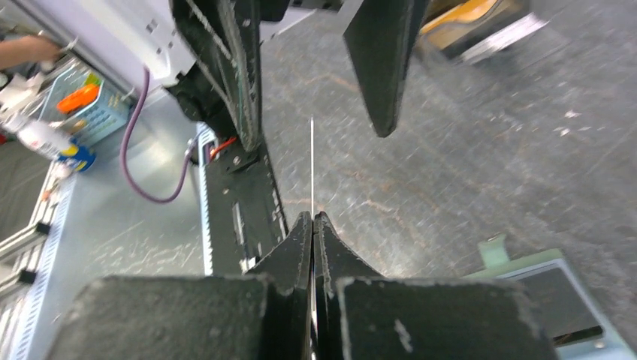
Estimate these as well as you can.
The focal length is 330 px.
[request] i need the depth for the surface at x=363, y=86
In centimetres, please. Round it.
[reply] 19 cm
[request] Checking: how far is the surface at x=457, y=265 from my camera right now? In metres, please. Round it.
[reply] 0.32 m
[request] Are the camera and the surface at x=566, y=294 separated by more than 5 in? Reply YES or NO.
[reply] YES
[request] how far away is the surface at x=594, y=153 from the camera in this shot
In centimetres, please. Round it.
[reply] 32 cm
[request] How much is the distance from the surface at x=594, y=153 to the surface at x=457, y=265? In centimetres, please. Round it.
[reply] 18 cm
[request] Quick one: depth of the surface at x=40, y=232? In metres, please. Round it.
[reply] 0.66 m
